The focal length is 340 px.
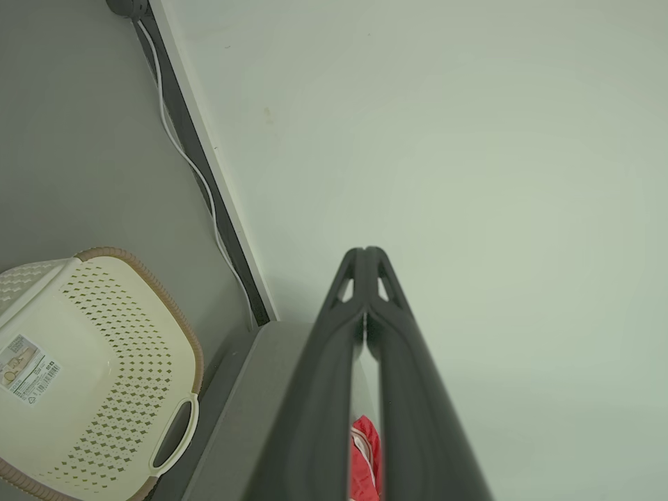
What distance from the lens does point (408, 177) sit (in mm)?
478

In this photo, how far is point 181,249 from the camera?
535 mm

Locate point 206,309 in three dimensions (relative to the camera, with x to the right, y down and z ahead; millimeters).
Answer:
(-217, 101, 591)

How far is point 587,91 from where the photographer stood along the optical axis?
1.191 ft

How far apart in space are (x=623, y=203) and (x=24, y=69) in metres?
0.714

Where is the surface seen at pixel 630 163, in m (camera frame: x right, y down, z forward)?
(0.376, -0.111, 0.401)

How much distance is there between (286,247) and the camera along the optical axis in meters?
0.599

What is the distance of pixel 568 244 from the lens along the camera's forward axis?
46.0 cm

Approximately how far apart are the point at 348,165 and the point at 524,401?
0.586m

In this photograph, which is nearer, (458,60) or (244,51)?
(458,60)

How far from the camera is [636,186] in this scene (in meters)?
0.413

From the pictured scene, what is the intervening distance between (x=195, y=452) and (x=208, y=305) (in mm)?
218

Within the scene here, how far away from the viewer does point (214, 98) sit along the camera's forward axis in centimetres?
50.7

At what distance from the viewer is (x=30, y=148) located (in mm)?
342

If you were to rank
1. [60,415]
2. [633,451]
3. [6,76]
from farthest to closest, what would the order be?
1. [633,451]
2. [60,415]
3. [6,76]

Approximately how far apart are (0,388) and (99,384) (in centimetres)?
10.6

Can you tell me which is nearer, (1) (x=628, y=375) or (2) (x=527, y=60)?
(2) (x=527, y=60)

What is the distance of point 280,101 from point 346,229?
0.213 metres

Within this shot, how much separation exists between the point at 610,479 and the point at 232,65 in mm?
1111

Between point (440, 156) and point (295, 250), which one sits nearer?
point (440, 156)

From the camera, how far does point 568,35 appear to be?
13.44 inches

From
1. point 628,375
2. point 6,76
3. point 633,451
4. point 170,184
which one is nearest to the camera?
point 6,76

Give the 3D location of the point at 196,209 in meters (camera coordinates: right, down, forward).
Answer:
(-0.221, -0.067, 0.556)
